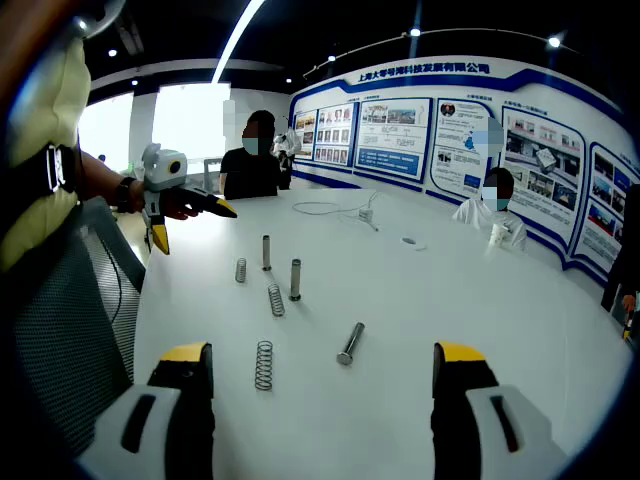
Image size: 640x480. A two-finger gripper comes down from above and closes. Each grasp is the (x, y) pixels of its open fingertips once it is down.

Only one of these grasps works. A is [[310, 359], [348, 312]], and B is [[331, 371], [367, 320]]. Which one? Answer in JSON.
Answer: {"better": "B", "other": "misses"}

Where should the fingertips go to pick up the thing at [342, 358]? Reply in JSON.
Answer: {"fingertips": [[333, 339], [368, 351]]}

